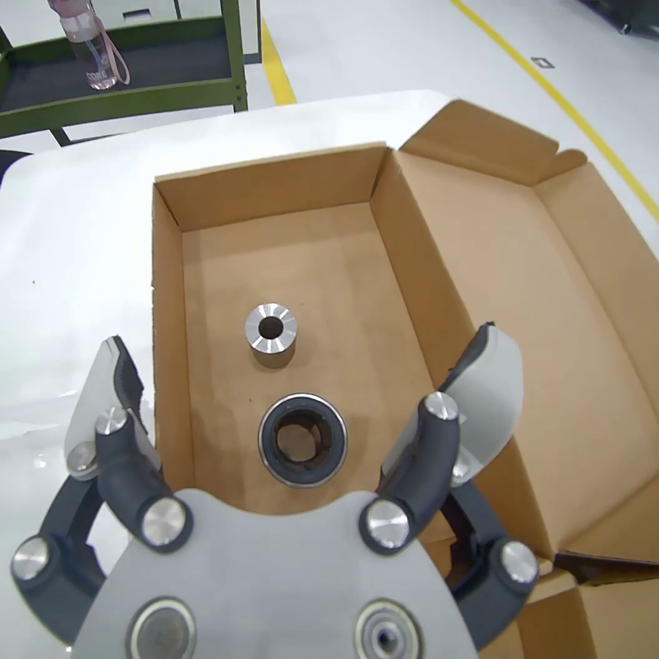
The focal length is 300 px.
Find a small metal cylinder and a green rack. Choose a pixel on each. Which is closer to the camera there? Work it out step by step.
Small metal cylinder: pixel (270, 328), depth ≈ 22.3 cm
Green rack: pixel (187, 62), depth ≈ 72.9 cm
Compare the depths: 22.3 < 72.9
Closer to the camera: small metal cylinder
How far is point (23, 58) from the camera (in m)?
0.727
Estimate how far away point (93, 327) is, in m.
0.275
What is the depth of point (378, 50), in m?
1.441
